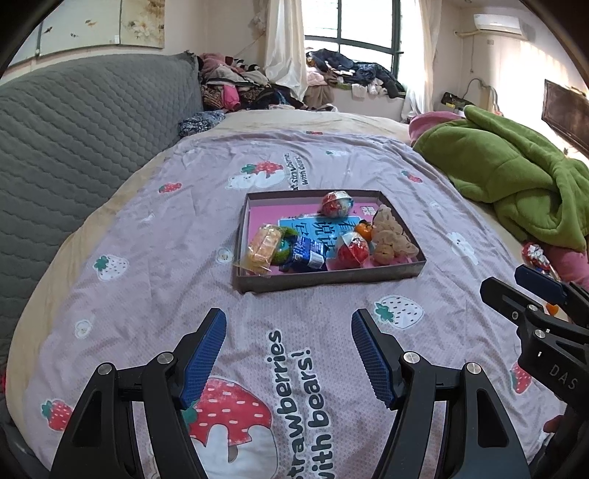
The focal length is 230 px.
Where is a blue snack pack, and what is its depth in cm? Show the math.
Position in the image: (307, 253)
Endpoints: (303, 236), (303, 272)
Size in the image = 272 − 236 = 36 px
Physical size ≈ 5.6 cm
Distance = focal length × physical size / size in the image = 230 × 5.6 / 36 = 35.8 cm
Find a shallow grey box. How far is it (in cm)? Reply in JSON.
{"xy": [244, 282], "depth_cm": 31.4}
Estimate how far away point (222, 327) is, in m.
0.113
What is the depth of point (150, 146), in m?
0.803
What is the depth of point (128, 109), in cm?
61.4
